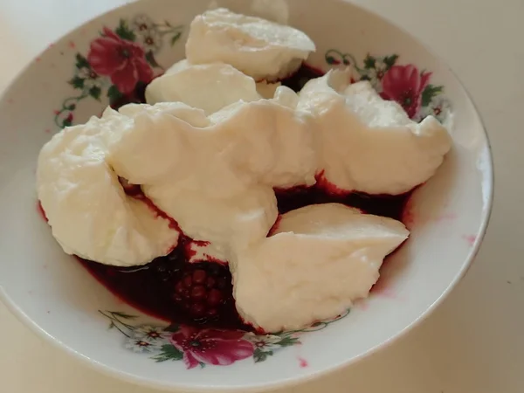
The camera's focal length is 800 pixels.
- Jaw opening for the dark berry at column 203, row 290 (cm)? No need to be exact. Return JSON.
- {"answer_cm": 2}
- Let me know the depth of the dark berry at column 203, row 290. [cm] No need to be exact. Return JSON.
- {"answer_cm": 25}
